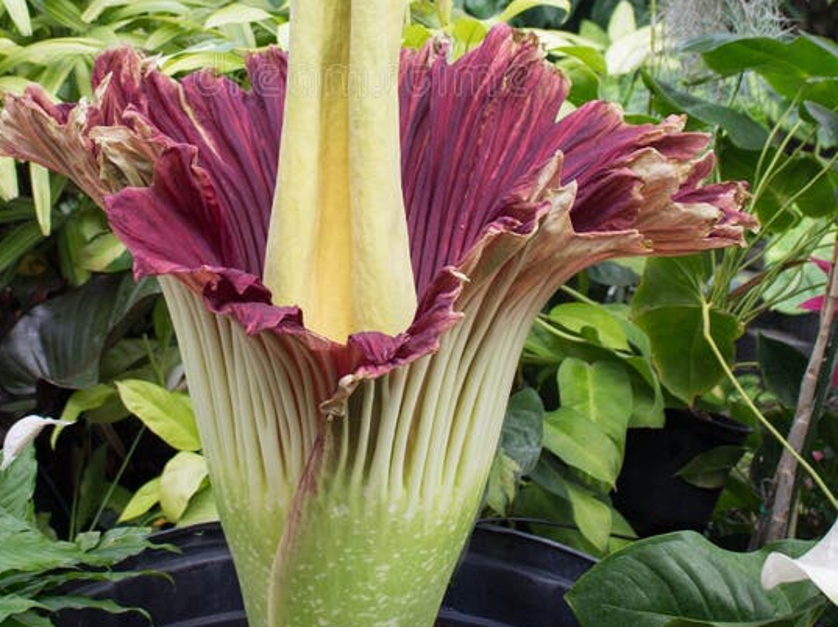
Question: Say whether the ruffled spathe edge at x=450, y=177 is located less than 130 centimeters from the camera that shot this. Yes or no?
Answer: No

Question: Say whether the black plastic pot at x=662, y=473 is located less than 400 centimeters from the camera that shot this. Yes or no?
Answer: Yes

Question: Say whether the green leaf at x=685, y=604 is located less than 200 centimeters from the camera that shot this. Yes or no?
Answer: No

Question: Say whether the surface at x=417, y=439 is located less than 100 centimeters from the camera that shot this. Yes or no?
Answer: No

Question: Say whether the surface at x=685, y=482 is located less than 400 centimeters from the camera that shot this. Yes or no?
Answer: Yes

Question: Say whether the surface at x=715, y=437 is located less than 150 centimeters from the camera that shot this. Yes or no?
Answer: No

